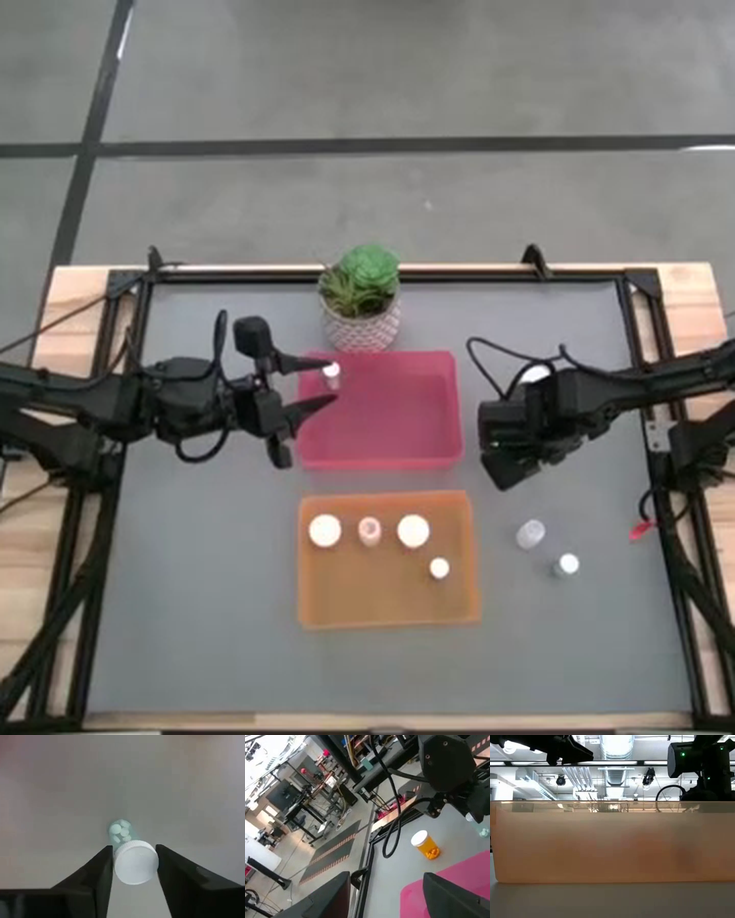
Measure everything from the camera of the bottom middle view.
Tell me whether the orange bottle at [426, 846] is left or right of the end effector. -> right
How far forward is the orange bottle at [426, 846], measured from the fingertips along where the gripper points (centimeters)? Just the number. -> 33.8
